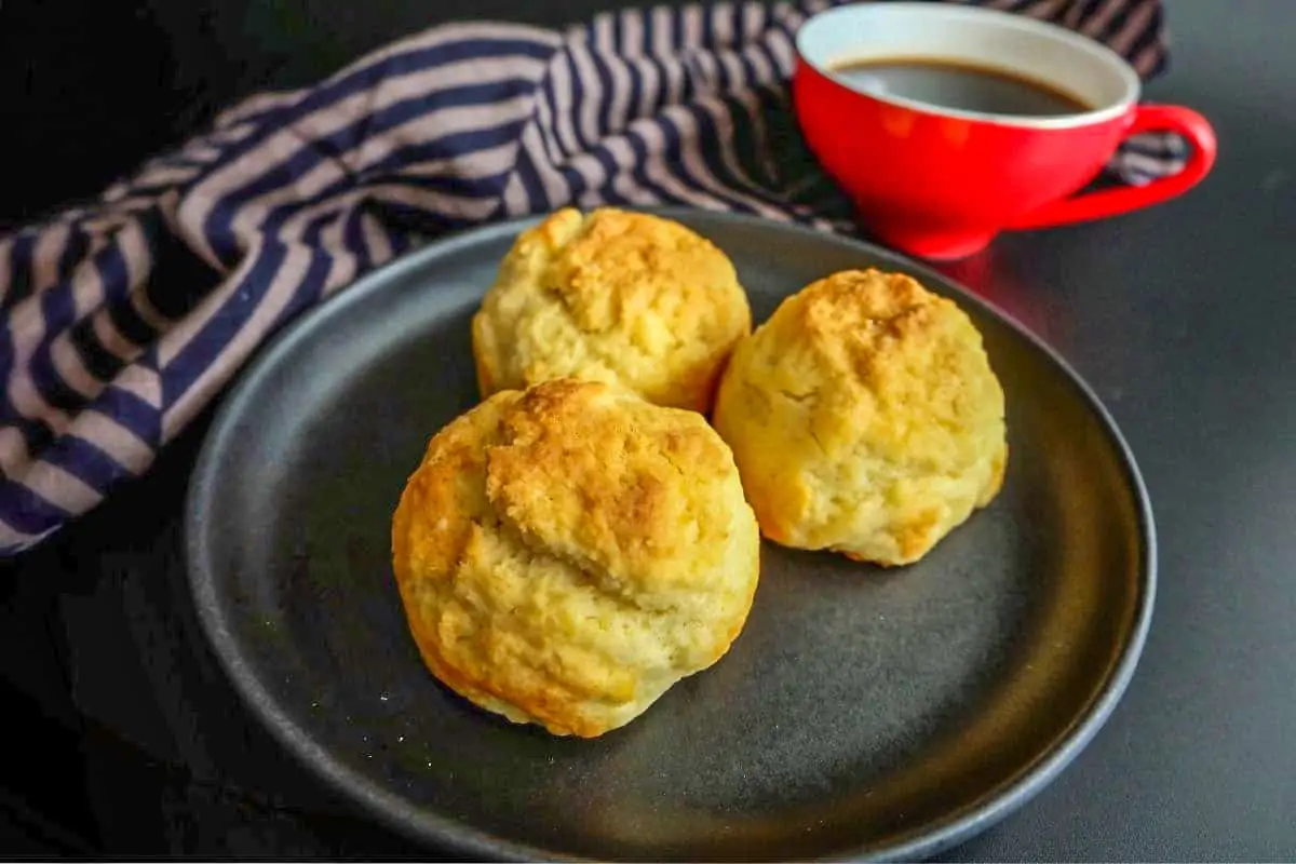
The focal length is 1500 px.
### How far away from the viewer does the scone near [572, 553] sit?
approximately 28.2 cm

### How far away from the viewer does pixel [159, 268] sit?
approximately 36.9 cm

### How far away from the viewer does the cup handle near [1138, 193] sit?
approximately 39.3 cm

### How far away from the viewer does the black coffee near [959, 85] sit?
approximately 41.4 cm

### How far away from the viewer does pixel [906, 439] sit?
approximately 31.0 cm

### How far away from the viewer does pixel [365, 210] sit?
approximately 39.5 cm

